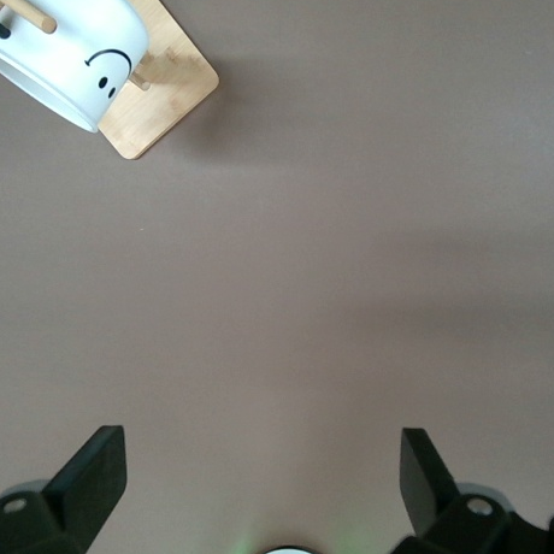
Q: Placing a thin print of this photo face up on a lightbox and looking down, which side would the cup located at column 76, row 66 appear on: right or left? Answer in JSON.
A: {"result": "left"}
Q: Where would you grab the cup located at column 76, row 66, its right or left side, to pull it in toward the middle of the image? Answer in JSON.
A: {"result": "right"}
